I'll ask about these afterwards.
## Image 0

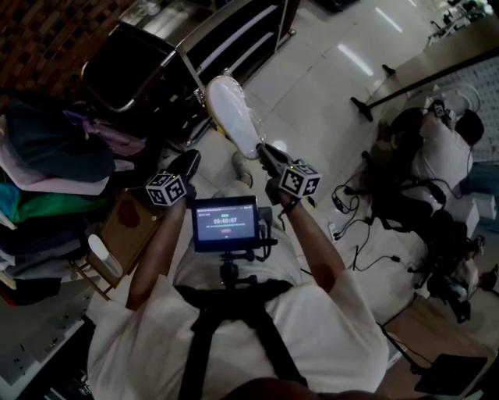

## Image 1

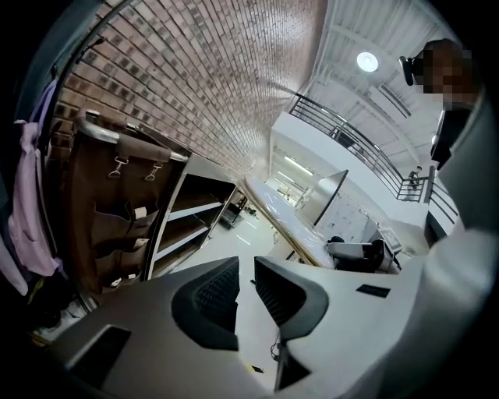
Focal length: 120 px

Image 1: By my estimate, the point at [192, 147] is 0.994 meters from the camera.
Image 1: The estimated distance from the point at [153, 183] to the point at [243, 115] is 1.488 meters.
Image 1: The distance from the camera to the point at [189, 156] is 0.368 meters.
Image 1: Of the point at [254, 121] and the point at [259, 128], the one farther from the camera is the point at [259, 128].
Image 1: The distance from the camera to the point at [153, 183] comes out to 0.312 meters.
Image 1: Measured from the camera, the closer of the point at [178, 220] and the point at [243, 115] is the point at [178, 220].
